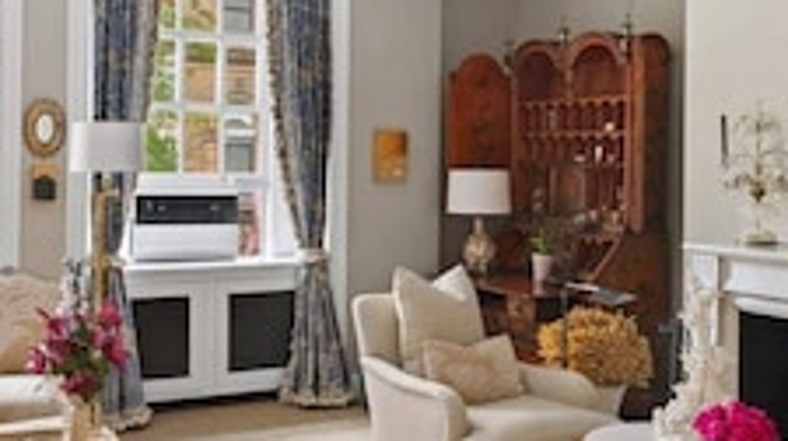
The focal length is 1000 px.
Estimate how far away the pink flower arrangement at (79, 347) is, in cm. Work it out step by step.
Edges: (31, 353), (129, 353)
Actual size: about 26.7 cm
Apparent size = 129 - 31 = 98 px
Distance from the camera = focal length * actual size / apparent size = 1000 * 26.7 / 98 = 272.4 cm
